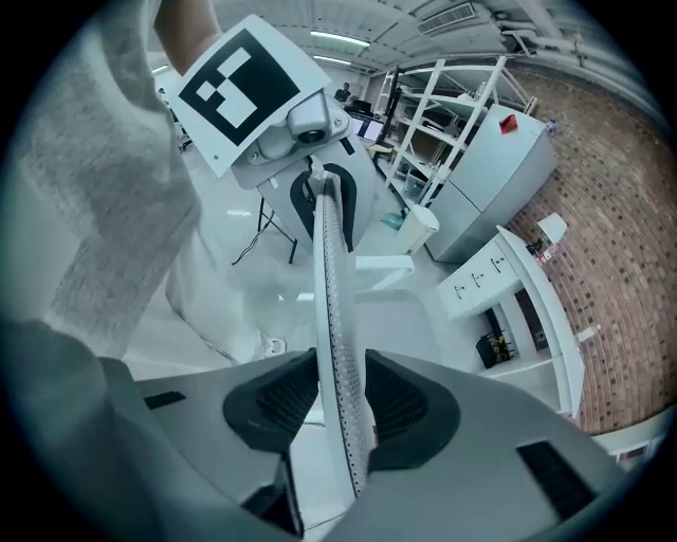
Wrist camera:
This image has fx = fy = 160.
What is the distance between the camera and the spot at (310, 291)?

102.7 cm

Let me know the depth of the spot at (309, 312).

94.8 cm

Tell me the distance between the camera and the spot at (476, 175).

95.8 cm

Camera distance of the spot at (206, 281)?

87.4 cm

